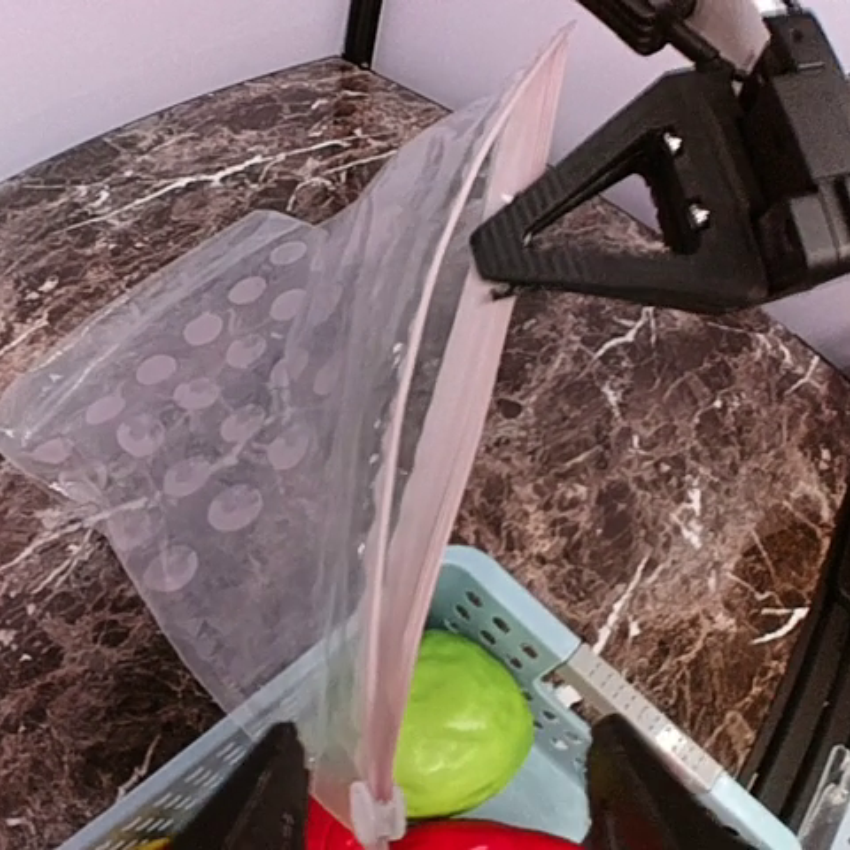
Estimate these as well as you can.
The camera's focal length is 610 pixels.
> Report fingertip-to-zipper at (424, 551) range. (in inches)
2.6 inches
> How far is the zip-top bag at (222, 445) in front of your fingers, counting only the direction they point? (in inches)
8.9 inches
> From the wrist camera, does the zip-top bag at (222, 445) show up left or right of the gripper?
left
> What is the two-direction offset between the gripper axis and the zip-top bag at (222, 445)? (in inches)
left by 4.8 inches; down by 2.1 inches
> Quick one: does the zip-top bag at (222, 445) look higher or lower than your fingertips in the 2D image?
higher
